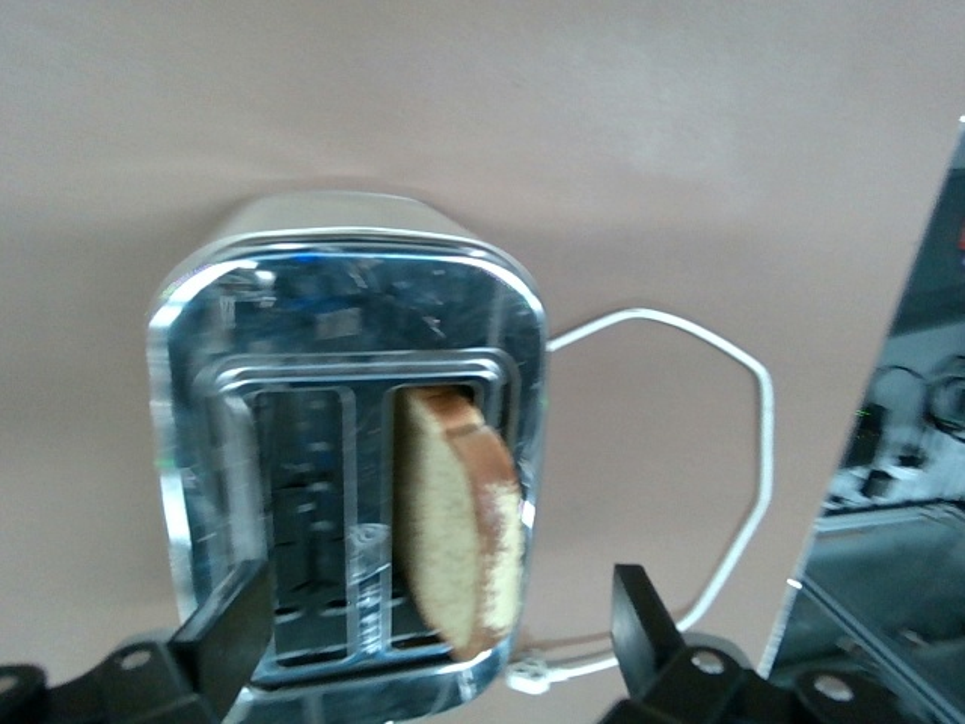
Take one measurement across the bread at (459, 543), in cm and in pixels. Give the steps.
Real span ≈ 11.2 cm
Edge pixels: (459, 391), (459, 659)
Apparent span = 659 - 391 = 268 px
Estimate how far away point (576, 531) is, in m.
0.52
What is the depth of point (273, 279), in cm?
19.9
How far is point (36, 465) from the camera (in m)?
0.37
